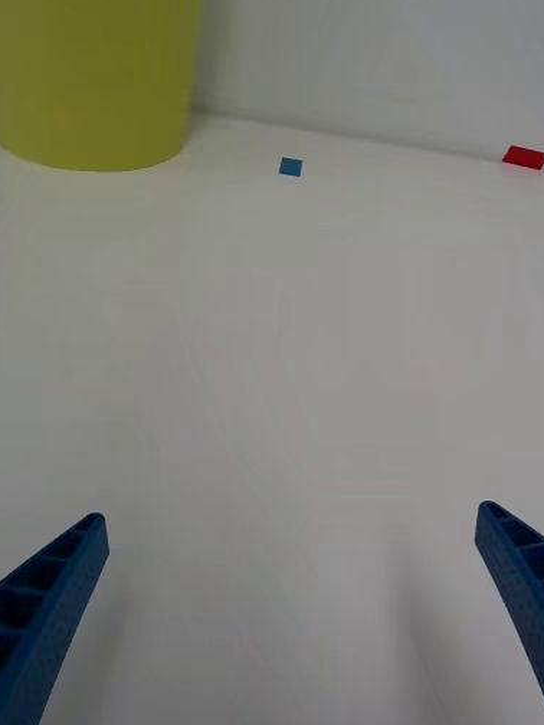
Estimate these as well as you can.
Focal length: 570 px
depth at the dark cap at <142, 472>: No dark cap in this image.
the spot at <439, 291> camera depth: 376 mm.
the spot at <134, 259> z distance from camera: 356 mm.
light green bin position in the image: <88, 29>
